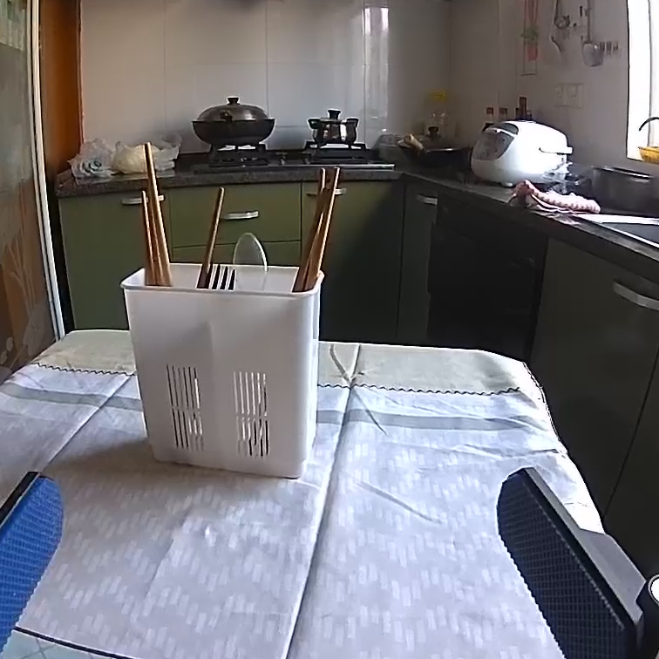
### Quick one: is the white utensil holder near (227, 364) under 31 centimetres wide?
Yep

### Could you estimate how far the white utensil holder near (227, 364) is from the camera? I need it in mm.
Approximately 386 millimetres

